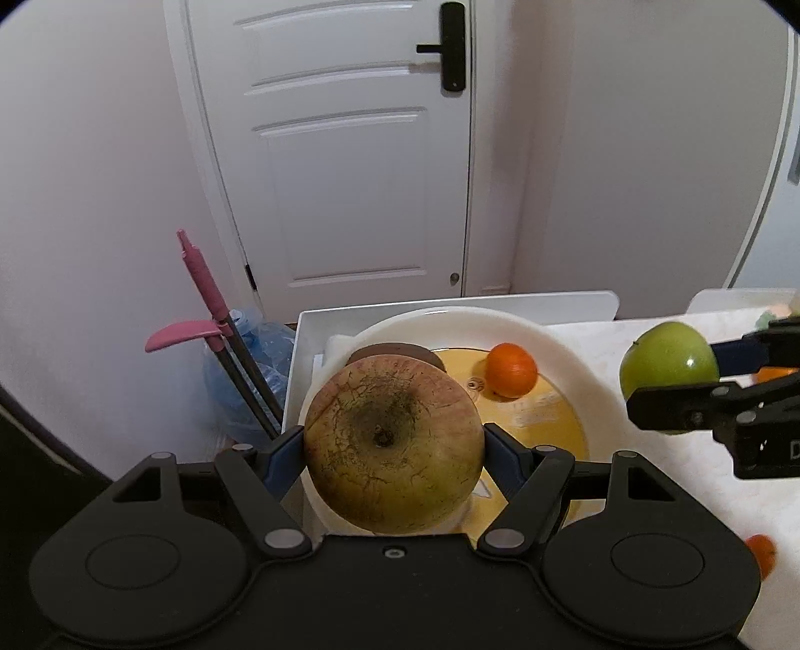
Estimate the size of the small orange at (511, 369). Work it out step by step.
Real size ≈ 3.7 cm
Opposite edges: (509, 398), (514, 344)
Apparent size = √((514 − 509)² + (398 − 344)²) = 54 px
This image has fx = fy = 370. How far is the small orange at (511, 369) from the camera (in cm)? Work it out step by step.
Distance = focal length × real size / apparent size = 370 × 3.7 / 54 = 25.4 cm
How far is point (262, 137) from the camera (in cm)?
91.3
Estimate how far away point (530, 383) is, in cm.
23.9
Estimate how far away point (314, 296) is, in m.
1.35
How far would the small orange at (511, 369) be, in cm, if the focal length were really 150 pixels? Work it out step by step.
Distance = focal length × real size / apparent size = 150 × 3.7 / 54 = 10.3 cm
